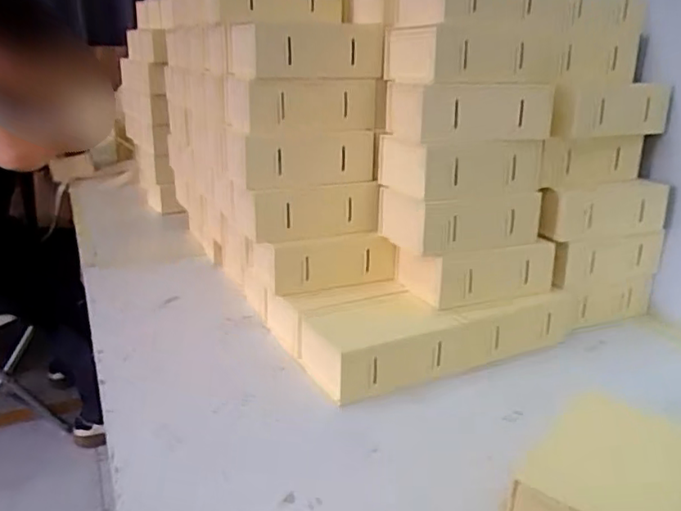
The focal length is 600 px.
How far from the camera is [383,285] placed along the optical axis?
742 mm

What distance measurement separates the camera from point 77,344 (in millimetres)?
1565

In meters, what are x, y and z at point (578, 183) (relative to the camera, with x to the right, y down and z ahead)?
(0.299, -0.091, 0.756)

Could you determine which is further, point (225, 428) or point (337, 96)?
point (337, 96)

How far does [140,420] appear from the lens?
0.570 metres

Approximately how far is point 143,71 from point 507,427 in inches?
37.72

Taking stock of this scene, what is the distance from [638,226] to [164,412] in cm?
61.5

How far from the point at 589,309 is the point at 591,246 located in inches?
3.41

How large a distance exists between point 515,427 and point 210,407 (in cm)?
30.2

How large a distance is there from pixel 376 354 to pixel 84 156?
122.8cm

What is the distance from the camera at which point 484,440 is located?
57.5cm

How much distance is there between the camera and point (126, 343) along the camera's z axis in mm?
710

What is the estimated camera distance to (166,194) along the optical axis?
120.3 centimetres

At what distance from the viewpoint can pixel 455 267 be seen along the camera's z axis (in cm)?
68.0

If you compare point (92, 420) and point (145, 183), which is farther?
point (92, 420)

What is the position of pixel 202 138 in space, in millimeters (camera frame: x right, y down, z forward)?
(-206, -175, 901)

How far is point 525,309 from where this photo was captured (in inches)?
27.48

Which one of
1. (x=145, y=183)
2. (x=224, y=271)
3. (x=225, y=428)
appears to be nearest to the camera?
(x=225, y=428)

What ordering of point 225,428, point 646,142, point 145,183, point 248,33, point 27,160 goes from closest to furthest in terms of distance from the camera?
point 225,428
point 248,33
point 646,142
point 27,160
point 145,183

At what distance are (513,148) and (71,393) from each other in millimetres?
1622

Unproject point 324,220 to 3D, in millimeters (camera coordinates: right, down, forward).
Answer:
(-20, -43, 738)

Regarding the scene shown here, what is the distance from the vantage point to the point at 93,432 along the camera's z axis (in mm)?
1615
